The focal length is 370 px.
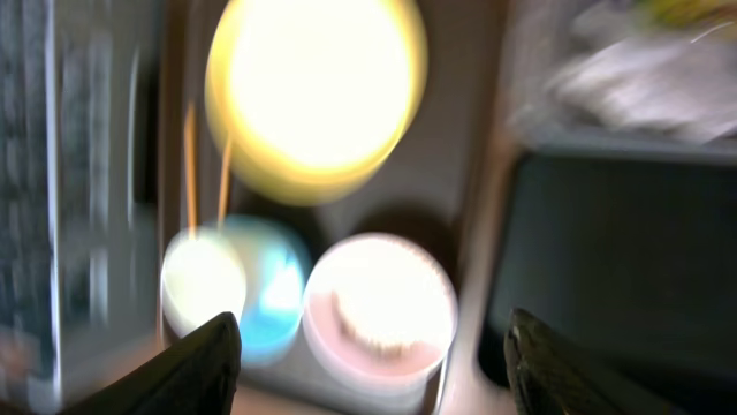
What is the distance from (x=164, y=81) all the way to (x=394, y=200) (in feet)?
0.828

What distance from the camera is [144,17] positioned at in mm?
334

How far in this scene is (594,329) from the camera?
11.46 inches

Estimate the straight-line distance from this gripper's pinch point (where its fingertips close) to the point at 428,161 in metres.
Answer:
0.230

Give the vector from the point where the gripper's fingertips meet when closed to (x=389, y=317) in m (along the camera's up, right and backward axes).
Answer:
(-0.064, 0.022, -0.235)

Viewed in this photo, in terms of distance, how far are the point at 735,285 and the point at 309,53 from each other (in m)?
0.360

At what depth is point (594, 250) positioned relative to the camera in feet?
0.927

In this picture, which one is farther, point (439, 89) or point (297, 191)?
point (297, 191)

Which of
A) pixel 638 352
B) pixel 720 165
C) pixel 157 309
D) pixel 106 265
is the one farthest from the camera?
pixel 157 309

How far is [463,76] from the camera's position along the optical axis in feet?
0.949

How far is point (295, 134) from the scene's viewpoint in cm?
33.1

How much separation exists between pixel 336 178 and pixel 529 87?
16.7cm

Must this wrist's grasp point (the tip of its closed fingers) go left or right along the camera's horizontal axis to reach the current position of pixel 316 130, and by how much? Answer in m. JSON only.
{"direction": "left", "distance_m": 0.042}

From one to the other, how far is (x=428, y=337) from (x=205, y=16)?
351 mm

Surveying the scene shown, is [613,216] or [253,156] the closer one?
[613,216]

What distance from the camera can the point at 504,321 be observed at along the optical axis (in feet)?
1.018

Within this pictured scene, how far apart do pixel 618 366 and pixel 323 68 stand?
336 mm

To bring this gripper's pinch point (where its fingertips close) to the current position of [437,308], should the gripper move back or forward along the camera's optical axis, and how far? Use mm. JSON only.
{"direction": "forward", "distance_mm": 217}

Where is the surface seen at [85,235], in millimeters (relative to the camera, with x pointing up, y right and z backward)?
(-26, -244, -323)

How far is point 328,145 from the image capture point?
325mm

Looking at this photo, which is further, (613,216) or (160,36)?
(160,36)

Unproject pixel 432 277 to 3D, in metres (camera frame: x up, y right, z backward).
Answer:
(-0.058, 0.054, -0.303)

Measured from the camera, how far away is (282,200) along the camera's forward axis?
34.9cm

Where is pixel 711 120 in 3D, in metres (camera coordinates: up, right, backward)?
(0.050, 0.204, -0.218)

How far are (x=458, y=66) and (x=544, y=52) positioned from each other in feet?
0.197

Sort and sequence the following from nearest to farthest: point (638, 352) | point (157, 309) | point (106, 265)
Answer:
1. point (638, 352)
2. point (106, 265)
3. point (157, 309)

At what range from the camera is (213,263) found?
0.981 ft
